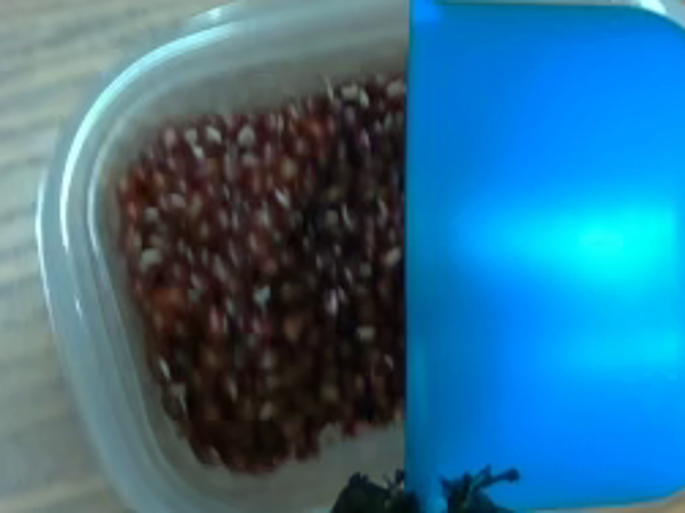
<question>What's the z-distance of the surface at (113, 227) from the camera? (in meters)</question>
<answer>0.196</answer>
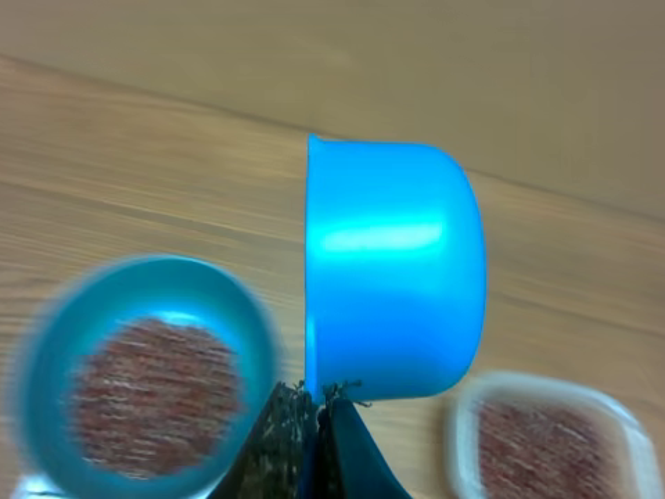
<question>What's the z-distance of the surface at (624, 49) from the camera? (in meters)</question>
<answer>0.418</answer>
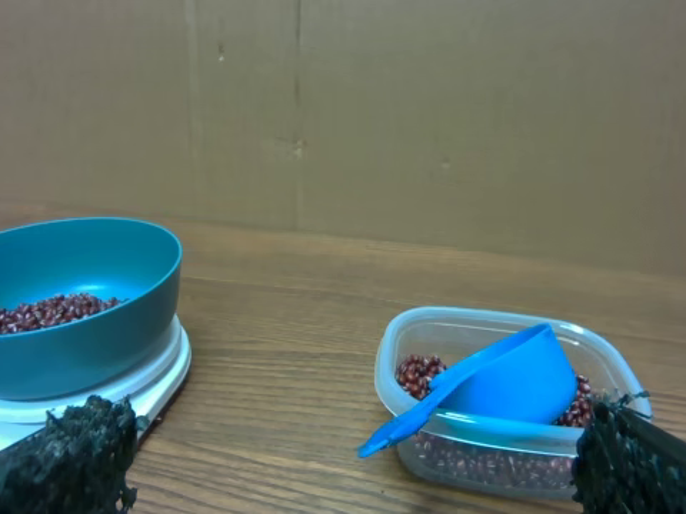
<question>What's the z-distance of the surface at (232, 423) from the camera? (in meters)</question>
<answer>0.335</answer>
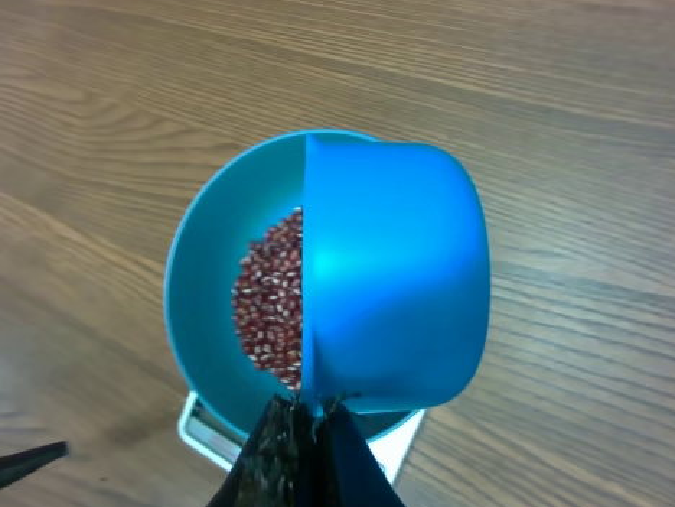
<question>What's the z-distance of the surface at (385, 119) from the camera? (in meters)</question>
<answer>0.358</answer>
